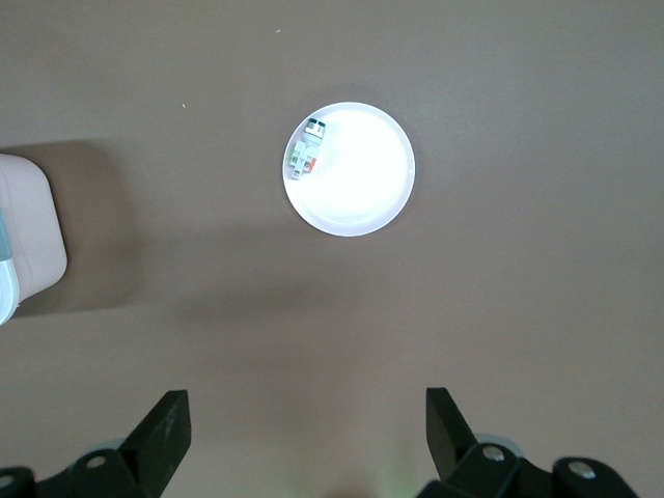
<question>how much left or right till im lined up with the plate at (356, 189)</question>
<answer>right by 4.7 cm</answer>
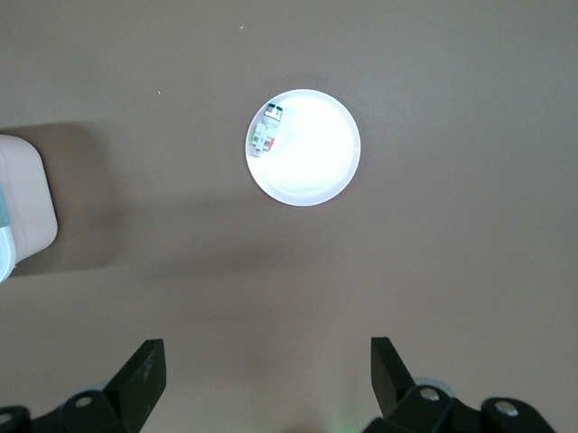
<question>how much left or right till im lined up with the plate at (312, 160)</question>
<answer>right by 5.0 cm</answer>
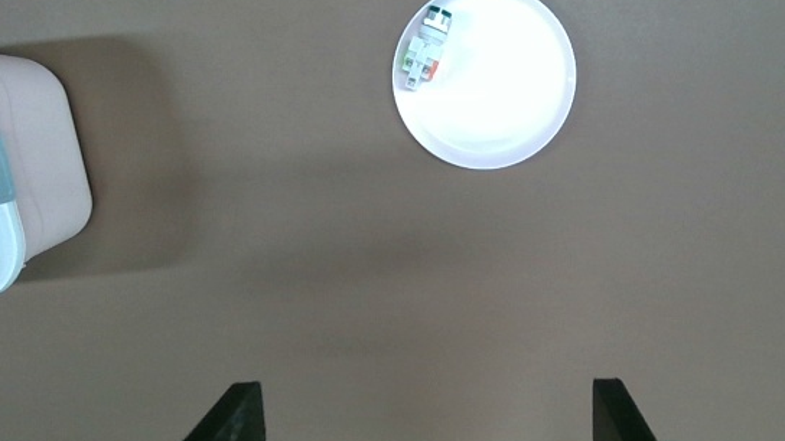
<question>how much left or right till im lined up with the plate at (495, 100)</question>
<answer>right by 4.7 cm</answer>
